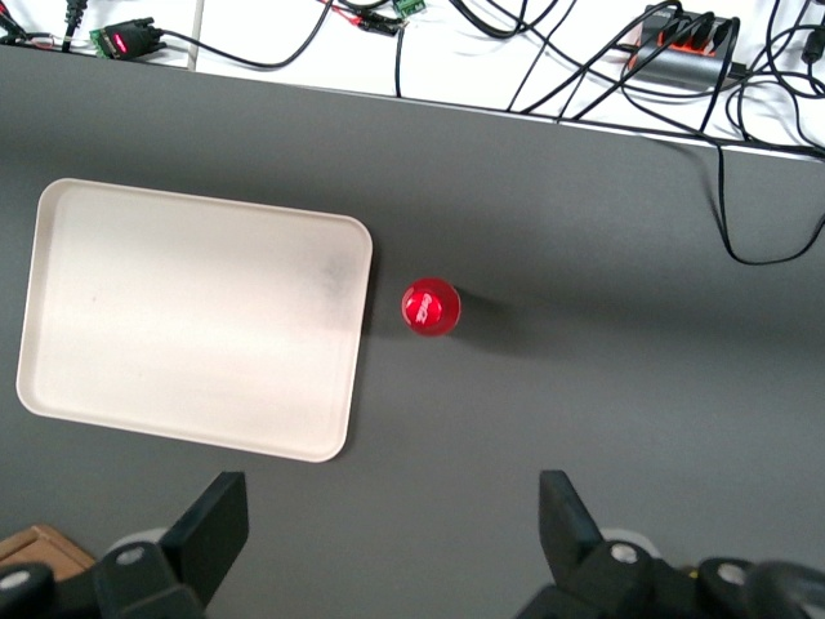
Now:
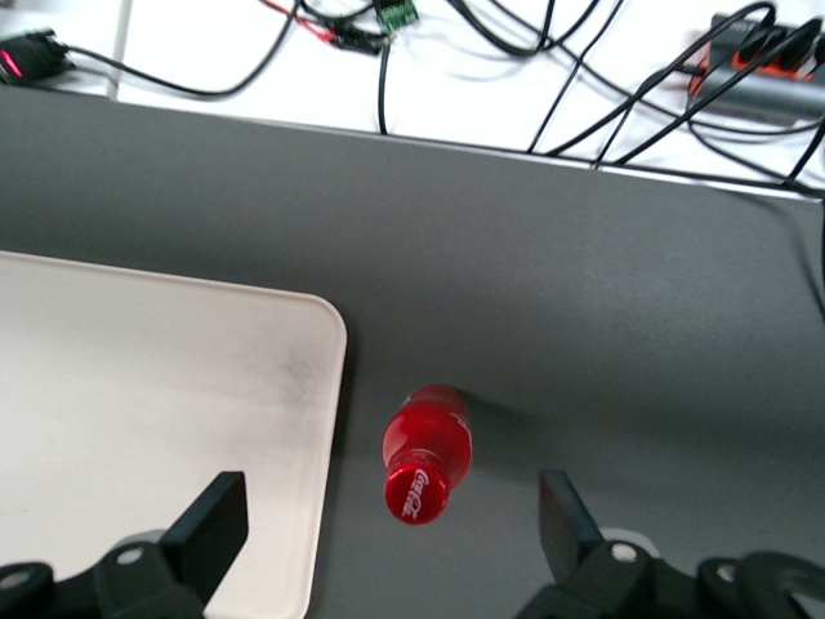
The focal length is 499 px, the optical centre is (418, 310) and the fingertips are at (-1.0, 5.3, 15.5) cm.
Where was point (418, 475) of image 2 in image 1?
[425, 297]
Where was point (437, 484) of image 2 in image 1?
[438, 305]
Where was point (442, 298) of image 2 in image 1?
[442, 219]
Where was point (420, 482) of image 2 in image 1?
[427, 301]
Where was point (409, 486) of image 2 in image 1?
[420, 305]
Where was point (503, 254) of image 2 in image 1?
[487, 187]
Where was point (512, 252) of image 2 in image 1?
[494, 185]
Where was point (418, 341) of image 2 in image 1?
[424, 250]
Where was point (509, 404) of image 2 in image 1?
[491, 296]
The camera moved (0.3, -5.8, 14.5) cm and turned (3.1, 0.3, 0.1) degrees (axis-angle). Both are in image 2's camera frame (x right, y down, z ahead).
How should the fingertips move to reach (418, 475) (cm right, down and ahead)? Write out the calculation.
Match in image 1: (425, 297)
Lens distortion: small
Without the rotation = (425, 297) rotated by (-3.1, -0.3, -0.1) degrees = (422, 324)
Parallax in y = 324 - 475 = -151 px
Pixels from centre = 324 - 310 = 14 px
Depth = (focal length × move down - pixels from centre × move ahead) / parallax = (499 × (-5.8) - 14 × 14.5) / (-151) = (-2894.2 - 203) / (-151) = -3097.2 / (-151) = 20.5 cm
Right of the camera = (x - centre x) × depth / focal length = (418 - 418) × 20.5 / 499 = 0.0 cm
Down from the camera = (y - centre y) × depth / focal length = (475 - 310) × 20.5 / 499 = 6.8 cm
From the fingertips = (right, down, depth) - fingertips = (0.0, 6.8, 20.5) - (-1.0, 5.3, 15.5) = (1.0, 1.5, 5.0) cm
Between the fingers? no
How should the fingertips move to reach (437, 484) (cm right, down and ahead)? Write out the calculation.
Match in image 1: (438, 305)
Lens distortion: small
Without the rotation = (438, 305) rotated by (-3.1, -0.3, -0.1) degrees = (435, 332)
Parallax in y = 332 - 484 = -152 px
Pixels from centre = 332 - 310 = 22 px
Depth = (focal length × move down - pixels from centre × move ahead) / parallax = (499 × (-5.8) - 22 × 14.5) / (-152) = (-2894.2 - 319) / (-152) = -3213.2 / (-152) = 21.1 cm
Right of the camera = (x - centre x) × depth / focal length = (437 - 418) × 21.1 / 499 = 0.8 cm
Down from the camera = (y - centre y) × depth / focal length = (484 - 310) × 21.1 / 499 = 7.4 cm
From the fingertips = (right, down, depth) - fingertips = (0.8, 7.4, 21.1) - (-1.0, 5.3, 15.5) = (1.8, 2.1, 5.6) cm
Between the fingers? no
